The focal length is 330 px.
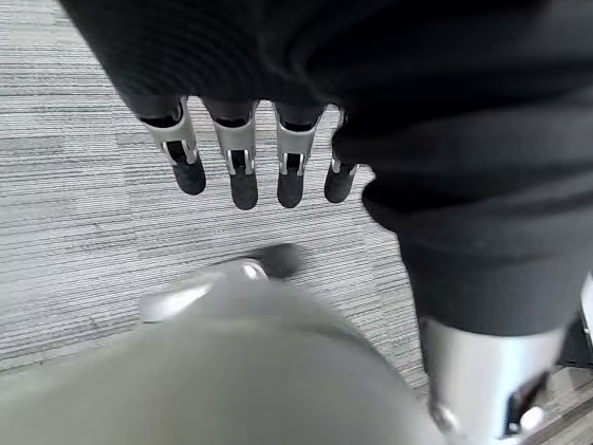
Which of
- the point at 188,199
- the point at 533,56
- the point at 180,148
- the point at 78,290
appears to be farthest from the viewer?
the point at 188,199

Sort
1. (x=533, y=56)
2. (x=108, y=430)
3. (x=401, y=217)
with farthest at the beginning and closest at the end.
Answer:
(x=108, y=430) → (x=401, y=217) → (x=533, y=56)

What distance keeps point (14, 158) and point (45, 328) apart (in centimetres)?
25.0

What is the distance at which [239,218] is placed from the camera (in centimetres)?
57.4

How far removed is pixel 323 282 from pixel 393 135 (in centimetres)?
55.7

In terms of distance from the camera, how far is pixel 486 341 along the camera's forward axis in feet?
0.224

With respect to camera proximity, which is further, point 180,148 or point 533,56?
point 180,148

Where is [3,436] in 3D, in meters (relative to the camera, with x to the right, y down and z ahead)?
(-0.104, 0.076, 0.108)

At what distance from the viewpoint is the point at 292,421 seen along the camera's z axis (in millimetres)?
93

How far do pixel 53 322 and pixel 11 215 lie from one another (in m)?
0.164

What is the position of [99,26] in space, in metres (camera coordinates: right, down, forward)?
(-0.038, -0.037, 0.066)

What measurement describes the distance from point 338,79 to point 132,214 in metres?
0.530

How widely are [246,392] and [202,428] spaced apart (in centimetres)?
1.8

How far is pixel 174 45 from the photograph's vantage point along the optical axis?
6.9 cm

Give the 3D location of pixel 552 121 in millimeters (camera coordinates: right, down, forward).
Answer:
(35, -14, 47)

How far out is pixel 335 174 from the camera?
0.164m

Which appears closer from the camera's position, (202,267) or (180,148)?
(180,148)

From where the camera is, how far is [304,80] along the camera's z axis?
6.2 centimetres

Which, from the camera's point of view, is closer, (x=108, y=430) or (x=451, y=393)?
(x=451, y=393)

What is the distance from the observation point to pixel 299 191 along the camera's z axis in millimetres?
188

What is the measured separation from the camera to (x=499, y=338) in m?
0.067

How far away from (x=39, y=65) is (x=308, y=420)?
65.7cm

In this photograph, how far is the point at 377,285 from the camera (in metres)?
0.645
